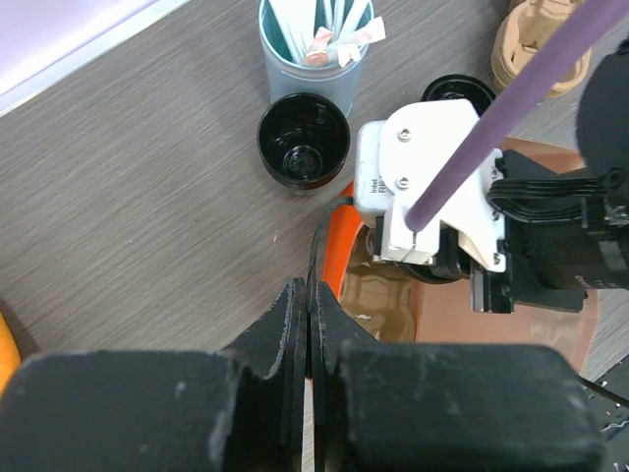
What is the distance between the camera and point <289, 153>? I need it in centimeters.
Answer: 45.6 cm
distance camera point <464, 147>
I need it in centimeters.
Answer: 9.6 cm
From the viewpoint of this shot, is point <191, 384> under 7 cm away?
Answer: yes
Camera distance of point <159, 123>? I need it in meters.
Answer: 0.490 m
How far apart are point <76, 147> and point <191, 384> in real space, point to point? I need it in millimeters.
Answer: 550 mm
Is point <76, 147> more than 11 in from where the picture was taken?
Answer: yes
